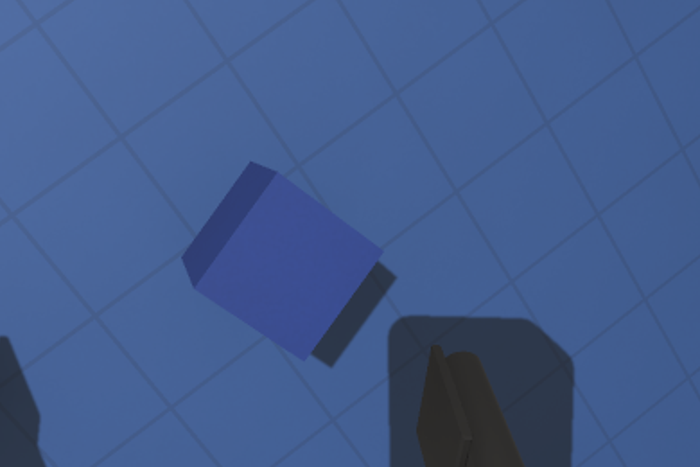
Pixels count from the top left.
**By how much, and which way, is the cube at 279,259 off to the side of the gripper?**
1.3 cm right

